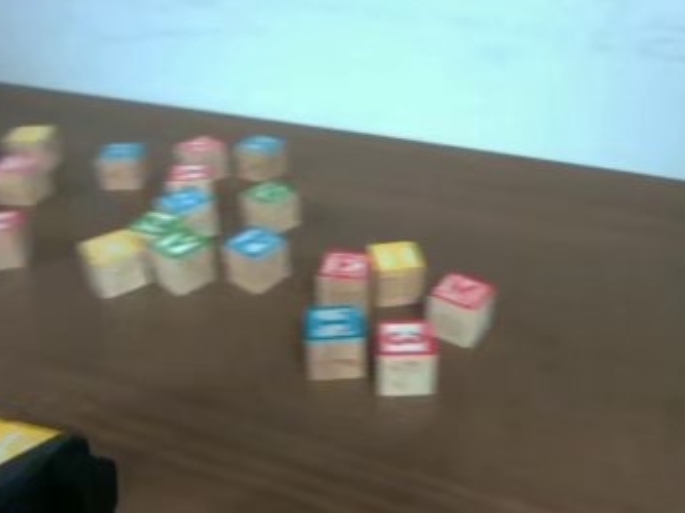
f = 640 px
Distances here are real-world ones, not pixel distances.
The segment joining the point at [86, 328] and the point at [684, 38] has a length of 51.2 centimeters.
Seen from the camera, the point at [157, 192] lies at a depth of 55.5 centimeters.
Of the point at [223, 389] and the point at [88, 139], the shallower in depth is the point at [223, 389].
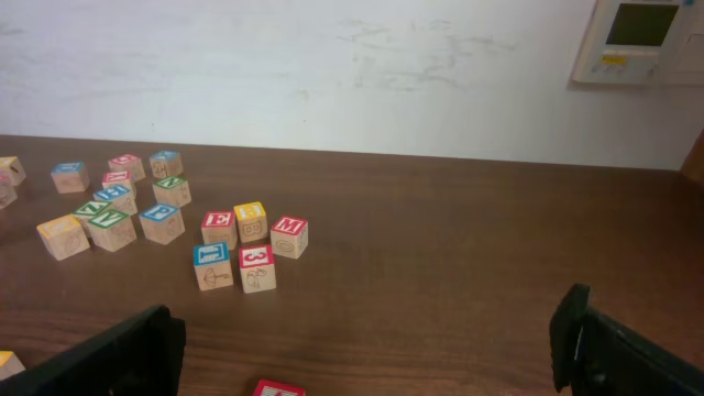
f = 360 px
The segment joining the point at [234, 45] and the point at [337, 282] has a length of 40.6 centimeters.
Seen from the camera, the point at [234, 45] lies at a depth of 54.5 centimeters.
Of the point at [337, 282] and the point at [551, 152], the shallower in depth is the point at [337, 282].
